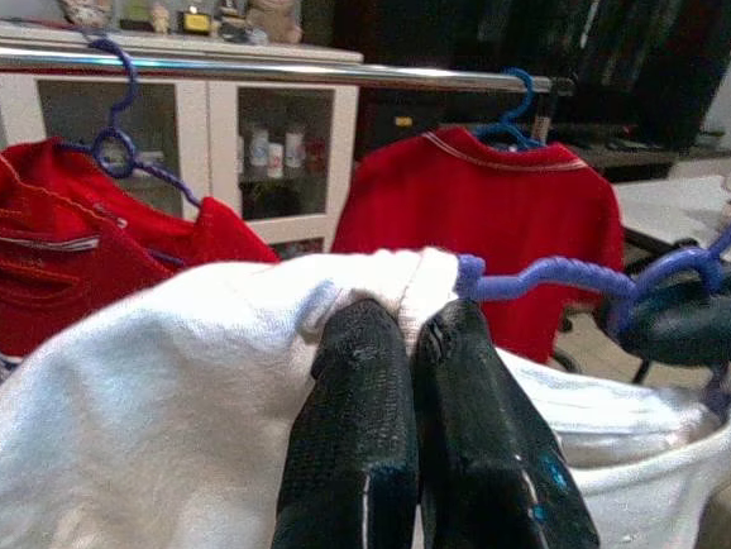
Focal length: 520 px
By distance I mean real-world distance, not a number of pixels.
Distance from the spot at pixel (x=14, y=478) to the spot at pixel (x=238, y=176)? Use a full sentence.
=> The Euclidean distance from the spot at pixel (x=238, y=176) to the spot at pixel (x=14, y=478) measures 108.5 cm.
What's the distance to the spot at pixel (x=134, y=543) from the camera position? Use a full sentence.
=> The estimated depth of the spot at pixel (x=134, y=543) from the camera is 11.9 cm.
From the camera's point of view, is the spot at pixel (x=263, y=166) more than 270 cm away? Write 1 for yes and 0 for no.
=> 0
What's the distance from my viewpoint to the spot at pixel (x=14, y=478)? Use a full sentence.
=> Seen from the camera, the spot at pixel (x=14, y=478) lies at a depth of 10.8 cm.
